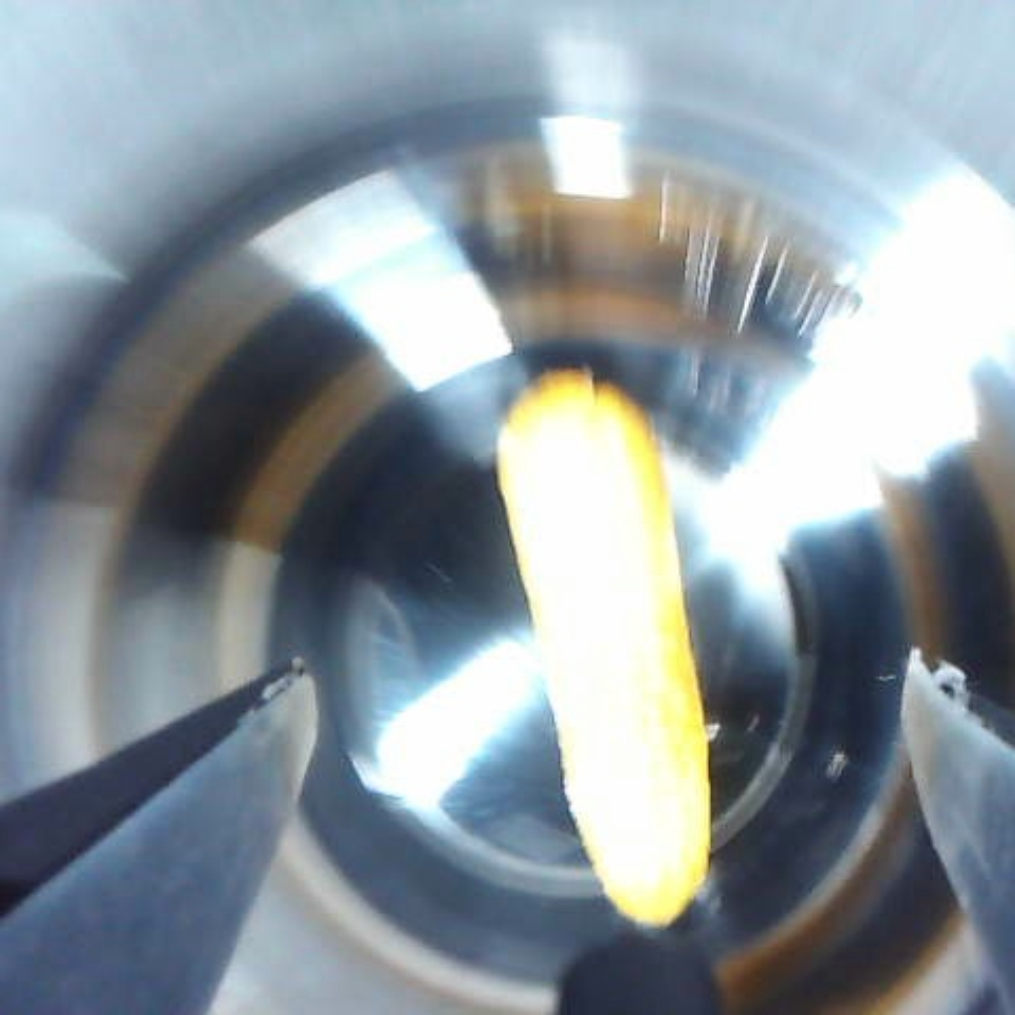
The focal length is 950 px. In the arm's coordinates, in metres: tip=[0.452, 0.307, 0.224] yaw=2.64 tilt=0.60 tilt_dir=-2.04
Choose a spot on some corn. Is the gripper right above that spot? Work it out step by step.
Corn: pixel (603, 646)
Where the gripper would land: (631, 702)
Error right in the image ≈ -0.006 m
Error up in the image ≈ 0.014 m
Image right, in the arm's axes = (cos(yaw), sin(yaw)) = (cos(2.64), sin(2.64)) = (-0.877, 0.481)
Image up, in the arm's axes = (-sin(yaw), cos(yaw)) = (-0.481, -0.877)
Move = error right · image right + error up · image up = -0.006 · (-0.877, 0.481) + 0.014 · (-0.481, -0.877) = (-0.001, -0.015) m
Target = tip + move = (0.452, 0.307) + (-0.001, -0.015) = (0.451, 0.292) m
Distance to move = √((-0.001)² + (-0.015)²) = 0.015 m
Lined up (within 0.02 m)? 0.015 < 0.02, so yes
